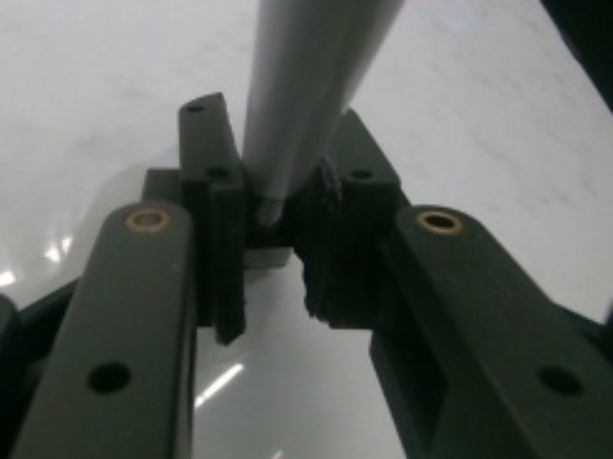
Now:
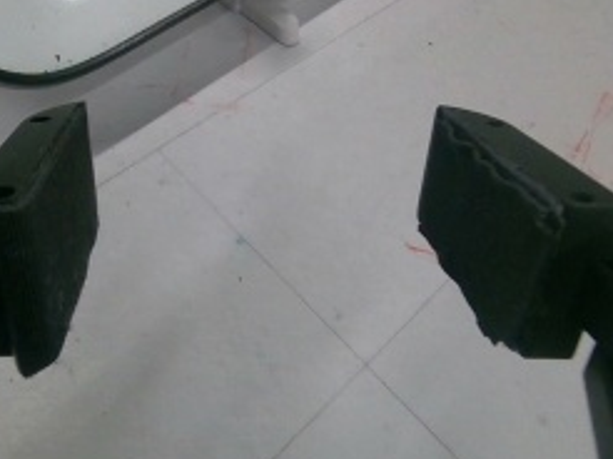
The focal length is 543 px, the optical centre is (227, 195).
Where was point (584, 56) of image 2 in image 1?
out of view
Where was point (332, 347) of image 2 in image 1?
out of view
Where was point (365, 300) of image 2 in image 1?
out of view
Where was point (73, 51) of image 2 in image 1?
out of view
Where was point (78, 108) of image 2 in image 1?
on the gripper
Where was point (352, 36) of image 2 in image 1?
out of view
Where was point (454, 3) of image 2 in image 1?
out of view
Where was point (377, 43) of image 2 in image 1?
out of view
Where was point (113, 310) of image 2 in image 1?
out of view
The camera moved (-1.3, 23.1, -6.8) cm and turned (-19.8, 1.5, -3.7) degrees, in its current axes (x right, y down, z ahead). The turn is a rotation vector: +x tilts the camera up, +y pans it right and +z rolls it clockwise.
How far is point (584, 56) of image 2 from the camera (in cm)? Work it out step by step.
Same point in image 1: out of view, so can't triangulate
Depth ~ 22.1 cm
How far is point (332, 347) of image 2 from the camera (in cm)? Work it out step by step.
Same point in image 1: out of view, so can't triangulate
Depth ~ 15.0 cm
